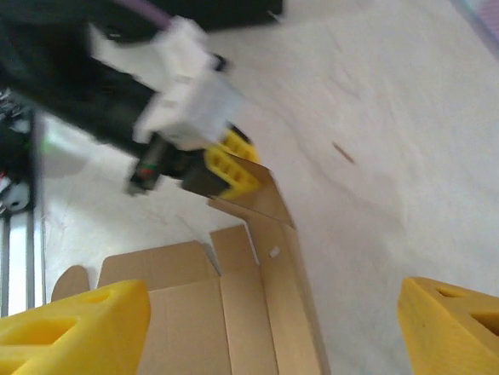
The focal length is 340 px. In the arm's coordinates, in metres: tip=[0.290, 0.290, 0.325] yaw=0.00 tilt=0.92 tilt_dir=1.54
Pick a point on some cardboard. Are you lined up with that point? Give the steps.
Cardboard: pixel (241, 320)
Going straight down, the gripper lands at: (261, 328)
Gap right in the picture ≈ -0.023 m
Gap up in the picture ≈ 0.008 m
Picture right, in the arm's axes = (cos(yaw), sin(yaw)) = (cos(0.00), sin(0.00)) = (1.000, 0.000)
Picture up, in the arm's axes = (-sin(yaw), cos(yaw)) = (0.000, 1.000)
Move = gap right × picture right + gap up × picture up = -0.023 × (1.000, 0.000) + 0.008 × (0.000, 1.000) = (-0.023, 0.008) m
Goal = tip + move = (0.290, 0.290) + (-0.023, 0.008) = (0.267, 0.298) m
Length of the move = √((-0.023)² + 0.008²) = 0.024 m
Lined up (within 0.02 m)? 0.024 ≥ 0.02, so no
